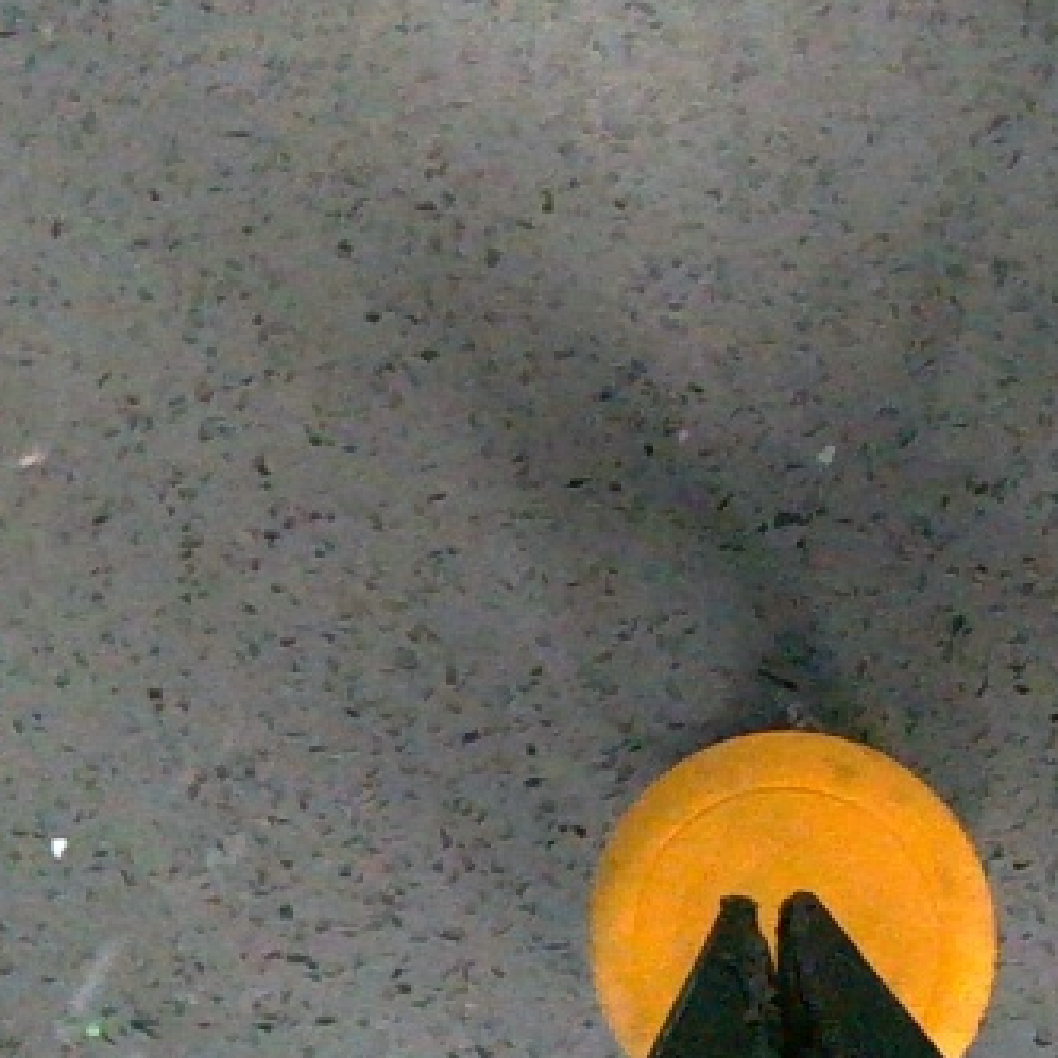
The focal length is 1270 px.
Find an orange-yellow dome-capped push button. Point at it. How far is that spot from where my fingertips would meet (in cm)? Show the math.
Where the fingertips would meet: at (769, 934), depth ≈ 10.0 cm
Orange-yellow dome-capped push button: at (779, 811), depth ≈ 11.7 cm
Ahead = object depth − fingertip depth = 11.7 − 10.0 = 1.7 cm
Right of the fingertips ≈ 0.2 cm
Down from the fingertips ≈ -0.8 cm
Total distance = √(ahead² + right² + down²) = √(1.7² + 0.2² + (-0.8)²) = 1.9 cm
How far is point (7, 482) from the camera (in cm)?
20.8
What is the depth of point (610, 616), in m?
0.192
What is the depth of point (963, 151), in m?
0.184
